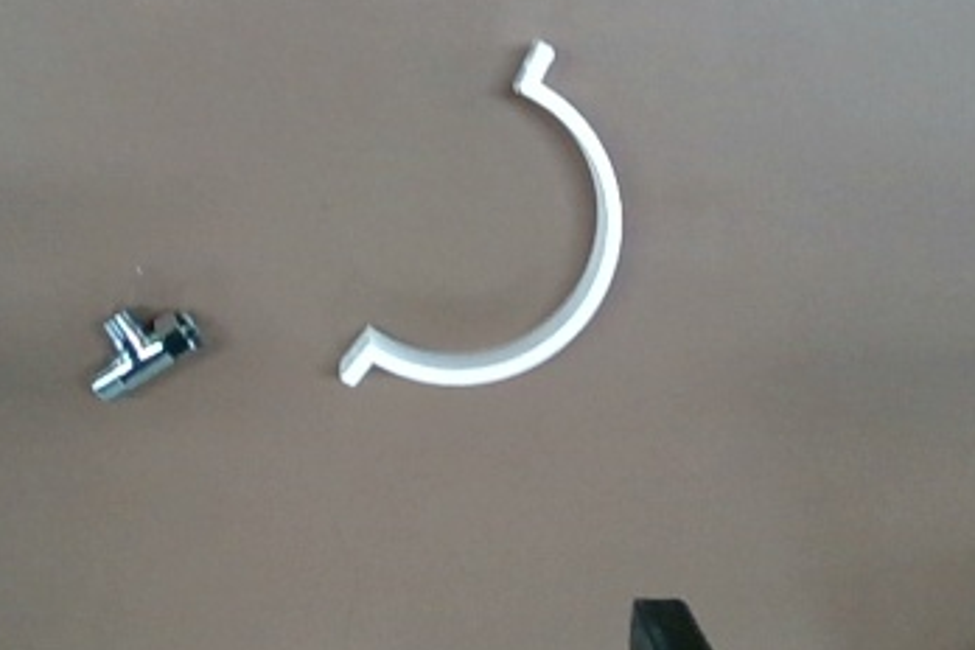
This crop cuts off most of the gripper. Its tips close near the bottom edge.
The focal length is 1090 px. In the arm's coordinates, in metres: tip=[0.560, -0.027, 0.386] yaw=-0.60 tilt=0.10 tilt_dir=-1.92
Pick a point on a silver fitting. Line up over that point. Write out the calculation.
Silver fitting: pixel (147, 354)
Spot straight below the gripper: (343, 201)
Error right in the picture ≈ -0.099 m
Error up in the picture ≈ -0.070 m
Picture right, in the arm's axes = (cos(yaw), sin(yaw)) = (cos(-0.60), sin(-0.60)) = (0.825, -0.565)
Picture up, in the arm's axes = (-sin(yaw), cos(yaw)) = (0.565, 0.825)
Move = error right * picture right + error up * picture up = -0.099 * (0.825, -0.565) + (-0.070) * (0.565, 0.825) = (-0.121, -0.002) m
Goal = tip + move = (0.560, -0.027) + (-0.121, -0.002) = (0.439, -0.029) m
Distance to move = sqrt((-0.121)^2 + (-0.002)^2) = 0.121 m
Lined up before moving (within 0.02 m)? 0.121 >= 0.02, so no
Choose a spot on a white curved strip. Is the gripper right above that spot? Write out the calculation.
White curved strip: pixel (497, 362)
Spot straight below the gripper: (343, 201)
Error right in the picture ≈ 0.075 m
Error up in the picture ≈ -0.083 m
Picture right, in the arm's axes = (cos(yaw), sin(yaw)) = (cos(-0.60), sin(-0.60)) = (0.825, -0.565)
Picture up, in the arm's axes = (-sin(yaw), cos(yaw)) = (0.565, 0.825)
Move = error right * picture right + error up * picture up = 0.075 * (0.825, -0.565) + (-0.083) * (0.565, 0.825) = (0.015, -0.111) m
Goal = tip + move = (0.560, -0.027) + (0.015, -0.111) = (0.575, -0.138) m
Distance to move = sqrt(0.015^2 + (-0.111)^2) = 0.112 m
Lined up (within 0.02 m)? 0.112 >= 0.02, so no
